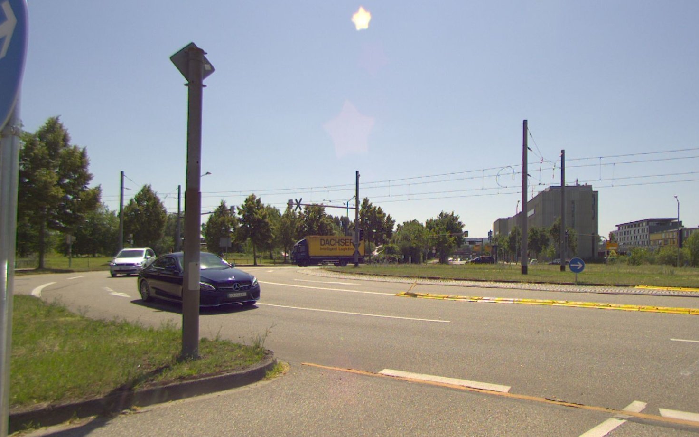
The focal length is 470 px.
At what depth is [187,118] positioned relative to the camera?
5822 millimetres

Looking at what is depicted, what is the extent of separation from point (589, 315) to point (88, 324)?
9.59 m

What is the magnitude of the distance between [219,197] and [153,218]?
12.7m

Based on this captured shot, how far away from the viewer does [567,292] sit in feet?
45.8

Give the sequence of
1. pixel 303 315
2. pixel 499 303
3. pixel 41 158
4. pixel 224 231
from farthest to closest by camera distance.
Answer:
pixel 224 231 > pixel 41 158 > pixel 499 303 > pixel 303 315

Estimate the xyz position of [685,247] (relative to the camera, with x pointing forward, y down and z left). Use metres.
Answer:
(72.48, 4.49, -53.57)

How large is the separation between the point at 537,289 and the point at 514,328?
7525 mm

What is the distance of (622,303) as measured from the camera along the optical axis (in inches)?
445

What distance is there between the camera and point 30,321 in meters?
8.25

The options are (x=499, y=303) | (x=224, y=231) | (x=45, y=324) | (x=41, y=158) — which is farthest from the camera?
(x=224, y=231)

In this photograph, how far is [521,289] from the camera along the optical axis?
1525 cm

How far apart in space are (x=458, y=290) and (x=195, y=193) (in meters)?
10.6

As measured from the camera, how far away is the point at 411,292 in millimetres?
14216

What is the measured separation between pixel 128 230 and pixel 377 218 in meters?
35.8

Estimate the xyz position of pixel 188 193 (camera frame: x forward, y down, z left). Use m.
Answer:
(5.80, -0.29, 1.96)

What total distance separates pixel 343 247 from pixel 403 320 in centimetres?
4952

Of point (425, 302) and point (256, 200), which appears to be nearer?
point (425, 302)

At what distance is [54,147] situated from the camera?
36.8m

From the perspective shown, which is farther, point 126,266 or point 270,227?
point 270,227

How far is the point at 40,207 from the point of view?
34.4 metres

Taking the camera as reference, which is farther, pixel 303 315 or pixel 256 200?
pixel 256 200

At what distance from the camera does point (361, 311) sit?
1008 centimetres

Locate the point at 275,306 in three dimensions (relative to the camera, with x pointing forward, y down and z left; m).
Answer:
(11.41, 2.06, 1.81)
